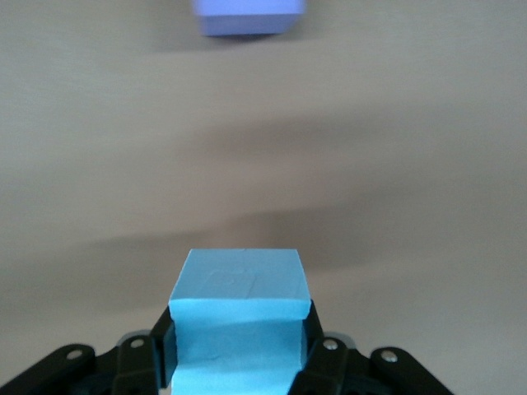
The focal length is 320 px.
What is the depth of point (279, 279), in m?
0.147
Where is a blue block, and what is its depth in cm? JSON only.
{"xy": [222, 16], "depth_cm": 18.3}
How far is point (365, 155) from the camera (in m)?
0.282
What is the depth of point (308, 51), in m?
0.248
